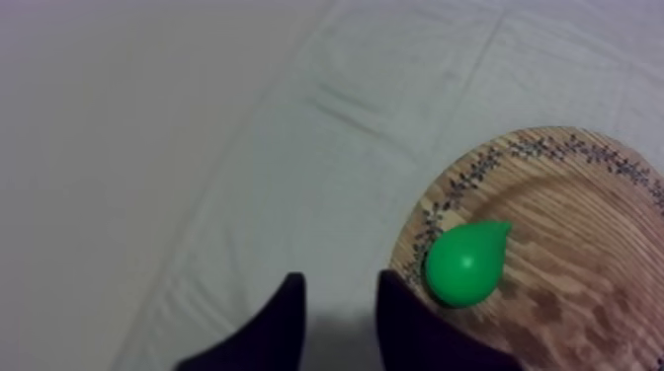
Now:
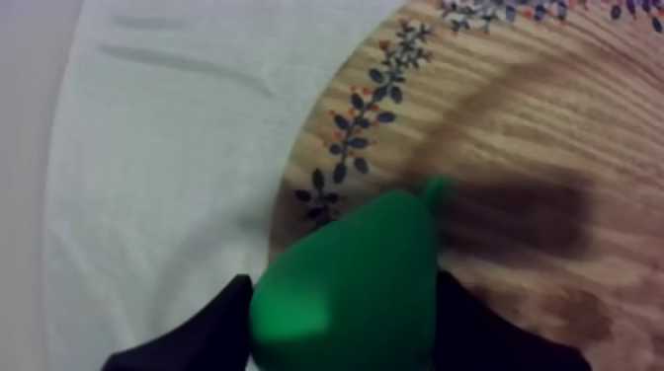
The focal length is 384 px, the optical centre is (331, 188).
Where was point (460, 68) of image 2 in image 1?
[510, 173]
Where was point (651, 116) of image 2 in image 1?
[597, 212]
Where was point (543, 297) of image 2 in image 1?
[528, 289]
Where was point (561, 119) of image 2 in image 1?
[551, 205]
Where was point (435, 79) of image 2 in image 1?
[498, 175]
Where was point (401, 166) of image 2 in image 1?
[475, 210]
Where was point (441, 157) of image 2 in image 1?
[493, 210]
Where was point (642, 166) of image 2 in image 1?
[588, 234]
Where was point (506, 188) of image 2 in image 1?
[519, 231]
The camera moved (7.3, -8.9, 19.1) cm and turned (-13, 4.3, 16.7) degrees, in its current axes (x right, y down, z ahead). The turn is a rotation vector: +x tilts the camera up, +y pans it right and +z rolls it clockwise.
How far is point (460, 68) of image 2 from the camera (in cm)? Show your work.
In image 1: (510, 173)
Lens distortion: too large to triangulate
Depth by eye ≈ 16.5 cm
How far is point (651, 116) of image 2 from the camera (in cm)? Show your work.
In image 1: (597, 212)
Lens distortion: too large to triangulate
Depth by eye ≈ 13.8 cm
